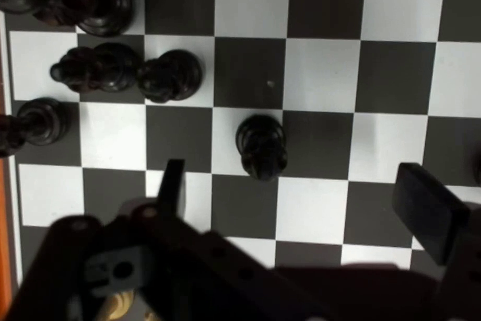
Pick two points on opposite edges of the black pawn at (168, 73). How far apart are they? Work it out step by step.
Real size ≈ 2.1 cm
Opposite edges: (162, 55), (177, 99)
Apparent size = sqrt((177 - 162)^2 + (99 - 55)^2) = 46 px
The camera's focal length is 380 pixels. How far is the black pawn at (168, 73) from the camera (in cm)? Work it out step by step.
Depth = focal length * real size / apparent size = 380 * 2.1 / 46 = 17.3 cm
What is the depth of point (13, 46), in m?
0.224
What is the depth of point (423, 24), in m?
0.204
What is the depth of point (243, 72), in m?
0.216
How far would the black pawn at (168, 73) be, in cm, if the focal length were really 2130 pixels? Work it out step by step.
Depth = focal length * real size / apparent size = 2130 * 2.1 / 46 = 97.2 cm
